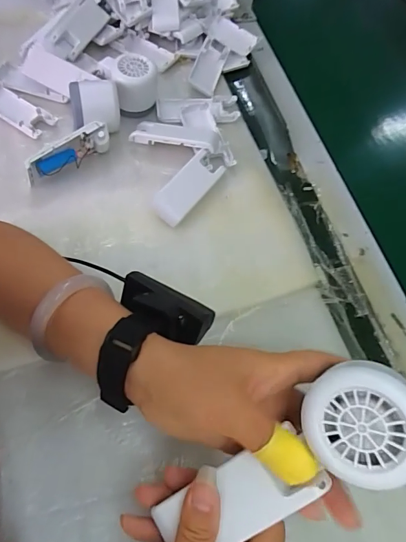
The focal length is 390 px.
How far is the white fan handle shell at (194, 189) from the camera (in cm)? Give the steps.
Edge pixels: (210, 159), (158, 216)
Physical span ≈ 8.5 cm
Span in the image = √((210 − 158)² + (216 − 159)²) = 77 px
Distance from the camera = focal length × physical span ÷ span in the image = 390 × 8.5 ÷ 77 = 43.1 cm
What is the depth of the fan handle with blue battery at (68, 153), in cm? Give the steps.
Edge pixels: (27, 173), (109, 132)
Physical span ≈ 10.3 cm
Span in the image = √((109 − 27)² + (173 − 132)²) = 92 px
Distance from the camera = focal length × physical span ÷ span in the image = 390 × 10.3 ÷ 92 = 43.7 cm
